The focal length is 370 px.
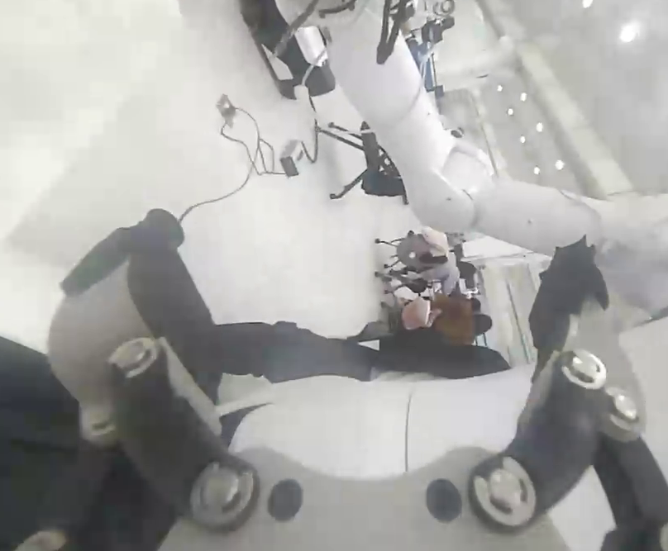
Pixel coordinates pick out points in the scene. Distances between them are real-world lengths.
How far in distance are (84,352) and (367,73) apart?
1.215 ft

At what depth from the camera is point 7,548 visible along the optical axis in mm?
562

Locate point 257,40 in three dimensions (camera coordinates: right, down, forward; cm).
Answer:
(-42.1, -135.1, 202.4)

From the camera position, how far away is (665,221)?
367 mm

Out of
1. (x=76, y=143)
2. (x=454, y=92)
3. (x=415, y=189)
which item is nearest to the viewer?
(x=76, y=143)

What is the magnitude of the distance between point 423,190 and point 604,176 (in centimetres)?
571.0

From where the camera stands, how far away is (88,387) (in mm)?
77

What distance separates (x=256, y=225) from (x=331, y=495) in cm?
189.9

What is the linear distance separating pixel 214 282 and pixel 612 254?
143.2 centimetres

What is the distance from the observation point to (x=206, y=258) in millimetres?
1542

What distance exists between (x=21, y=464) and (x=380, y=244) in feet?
13.011

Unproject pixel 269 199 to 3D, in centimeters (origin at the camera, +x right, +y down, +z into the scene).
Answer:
(-33.9, -43.4, 204.1)

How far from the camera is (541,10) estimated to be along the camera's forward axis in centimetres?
514.4

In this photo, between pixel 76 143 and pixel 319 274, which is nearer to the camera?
pixel 76 143

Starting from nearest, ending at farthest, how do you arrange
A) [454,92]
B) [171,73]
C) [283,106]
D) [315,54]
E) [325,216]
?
[171,73] < [315,54] < [283,106] < [325,216] < [454,92]

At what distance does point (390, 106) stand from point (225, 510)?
406 mm

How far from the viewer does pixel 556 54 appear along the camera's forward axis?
515.1 cm

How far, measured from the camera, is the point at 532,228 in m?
0.438

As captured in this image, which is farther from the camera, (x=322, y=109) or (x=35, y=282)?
(x=322, y=109)

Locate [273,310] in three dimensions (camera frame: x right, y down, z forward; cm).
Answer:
(-29.5, 16.2, 198.9)

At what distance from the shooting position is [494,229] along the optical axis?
0.469 metres

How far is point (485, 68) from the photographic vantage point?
551.1cm

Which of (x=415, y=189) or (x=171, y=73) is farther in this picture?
(x=171, y=73)
